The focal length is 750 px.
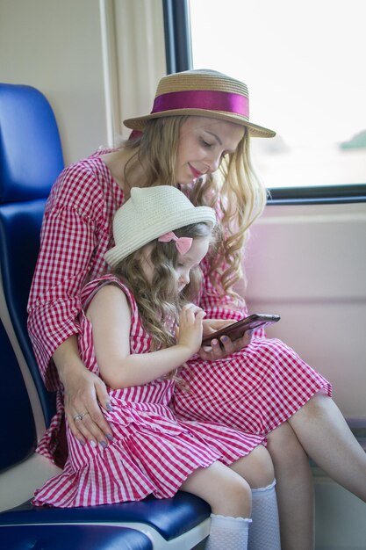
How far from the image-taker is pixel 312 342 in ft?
7.62

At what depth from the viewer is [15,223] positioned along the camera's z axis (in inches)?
73.4

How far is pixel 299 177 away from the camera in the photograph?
2.40m

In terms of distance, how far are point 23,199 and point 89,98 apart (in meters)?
0.50

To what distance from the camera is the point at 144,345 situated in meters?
1.73

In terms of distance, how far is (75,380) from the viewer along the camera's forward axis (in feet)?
5.45

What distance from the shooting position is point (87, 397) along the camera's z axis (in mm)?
1617

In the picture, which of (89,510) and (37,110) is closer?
(89,510)

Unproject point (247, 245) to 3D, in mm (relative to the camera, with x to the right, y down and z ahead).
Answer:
(202, -91, 2320)

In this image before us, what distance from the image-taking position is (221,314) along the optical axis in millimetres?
2090

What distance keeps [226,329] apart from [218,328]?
156 millimetres

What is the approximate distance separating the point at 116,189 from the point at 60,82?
541mm

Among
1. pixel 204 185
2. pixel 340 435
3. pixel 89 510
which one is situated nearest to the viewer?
pixel 89 510

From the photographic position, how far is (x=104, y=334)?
1657 millimetres

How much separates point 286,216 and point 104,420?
984mm

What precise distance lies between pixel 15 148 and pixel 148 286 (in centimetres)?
50

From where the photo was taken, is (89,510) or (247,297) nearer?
(89,510)

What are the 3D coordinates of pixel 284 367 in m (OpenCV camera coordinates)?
(0.25, 0.23, 1.84)

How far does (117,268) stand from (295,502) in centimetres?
70

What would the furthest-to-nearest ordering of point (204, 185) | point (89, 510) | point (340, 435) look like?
point (204, 185) > point (340, 435) > point (89, 510)

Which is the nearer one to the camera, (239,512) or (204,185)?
(239,512)

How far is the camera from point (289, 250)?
7.52 feet

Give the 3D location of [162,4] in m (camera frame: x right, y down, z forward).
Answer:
(-0.06, -0.85, 2.34)
